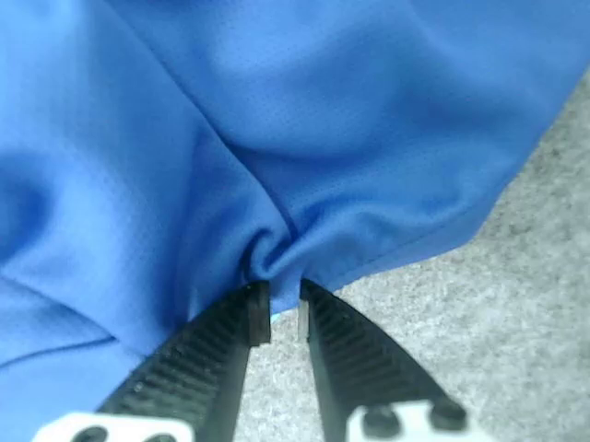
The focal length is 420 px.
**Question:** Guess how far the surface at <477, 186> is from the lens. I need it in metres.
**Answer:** 0.109 metres.

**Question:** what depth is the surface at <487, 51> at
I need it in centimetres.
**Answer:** 9.9 centimetres.

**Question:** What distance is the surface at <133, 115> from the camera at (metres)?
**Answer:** 0.070 metres.

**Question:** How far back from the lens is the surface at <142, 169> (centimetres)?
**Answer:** 7.2 centimetres.

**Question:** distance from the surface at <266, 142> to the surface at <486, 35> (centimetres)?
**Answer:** 5.8 centimetres.

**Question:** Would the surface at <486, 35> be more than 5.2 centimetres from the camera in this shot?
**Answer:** Yes.

